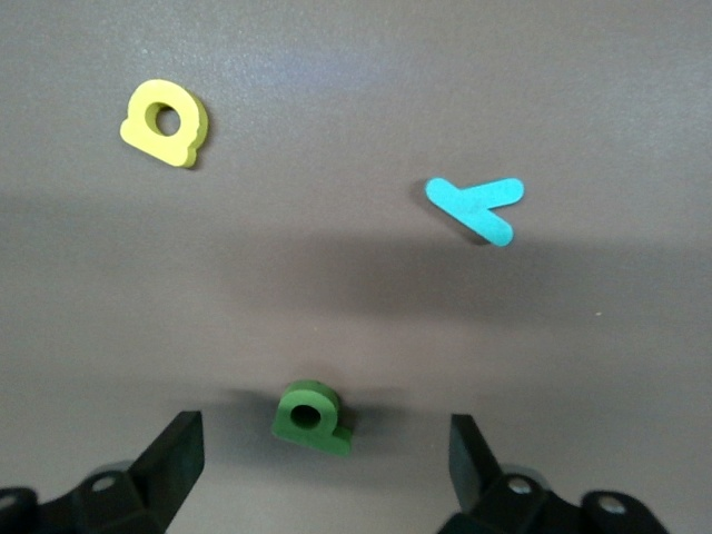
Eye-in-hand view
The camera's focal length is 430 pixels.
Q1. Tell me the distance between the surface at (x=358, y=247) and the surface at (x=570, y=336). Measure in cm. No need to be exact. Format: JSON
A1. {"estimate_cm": 9}

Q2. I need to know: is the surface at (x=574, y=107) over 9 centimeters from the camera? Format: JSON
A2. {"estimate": true}

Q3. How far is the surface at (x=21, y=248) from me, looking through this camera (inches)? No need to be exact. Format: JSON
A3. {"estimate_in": 6}

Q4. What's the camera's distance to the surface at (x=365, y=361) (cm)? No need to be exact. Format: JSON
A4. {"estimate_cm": 17}

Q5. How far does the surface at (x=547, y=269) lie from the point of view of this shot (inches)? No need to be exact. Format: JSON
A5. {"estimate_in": 6}

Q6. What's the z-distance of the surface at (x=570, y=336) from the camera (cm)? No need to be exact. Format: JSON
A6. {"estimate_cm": 16}

